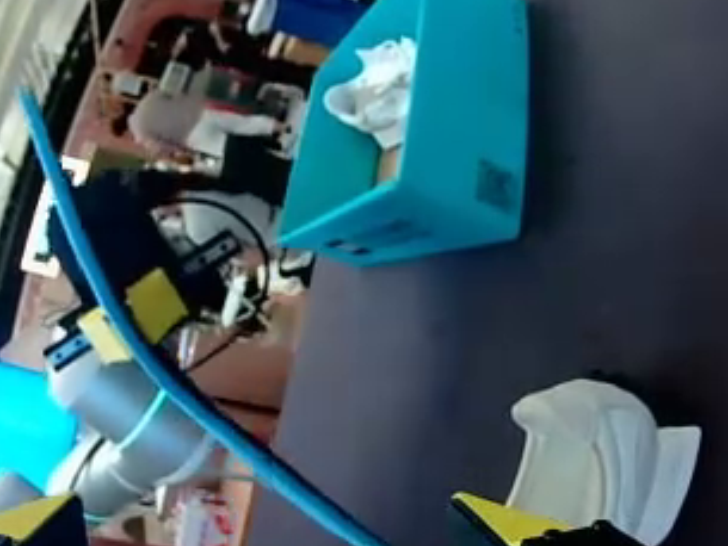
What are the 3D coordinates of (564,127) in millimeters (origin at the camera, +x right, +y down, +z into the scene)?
(195, -140, 443)

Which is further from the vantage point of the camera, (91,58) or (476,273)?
(91,58)

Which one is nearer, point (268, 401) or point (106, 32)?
point (268, 401)

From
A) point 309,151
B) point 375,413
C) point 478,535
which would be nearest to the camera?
point 478,535

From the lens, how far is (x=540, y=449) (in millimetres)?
274

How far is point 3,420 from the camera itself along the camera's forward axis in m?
1.184

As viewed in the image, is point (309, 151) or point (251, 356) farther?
point (251, 356)

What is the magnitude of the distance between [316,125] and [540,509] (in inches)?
25.94

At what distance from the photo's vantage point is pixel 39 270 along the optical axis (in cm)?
576.0

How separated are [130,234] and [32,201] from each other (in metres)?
7.015

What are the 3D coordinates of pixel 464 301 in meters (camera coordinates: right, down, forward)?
(0.108, 0.029, 0.530)

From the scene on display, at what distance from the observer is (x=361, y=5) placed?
10.992 ft

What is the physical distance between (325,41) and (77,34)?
4.614 meters

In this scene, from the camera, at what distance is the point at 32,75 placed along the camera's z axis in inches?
206.94

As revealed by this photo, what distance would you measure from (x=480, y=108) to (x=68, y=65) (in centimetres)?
719.6

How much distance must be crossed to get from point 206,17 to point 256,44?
80.0 centimetres

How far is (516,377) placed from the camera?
426 mm

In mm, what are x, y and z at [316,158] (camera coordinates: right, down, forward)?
(-71, -179, 772)

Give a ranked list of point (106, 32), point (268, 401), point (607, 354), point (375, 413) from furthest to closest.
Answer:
point (106, 32) → point (268, 401) → point (375, 413) → point (607, 354)

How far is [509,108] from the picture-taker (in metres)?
0.480

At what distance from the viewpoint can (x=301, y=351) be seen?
0.940 metres

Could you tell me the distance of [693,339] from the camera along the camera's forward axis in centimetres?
27.8

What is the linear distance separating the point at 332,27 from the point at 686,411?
3.533 m
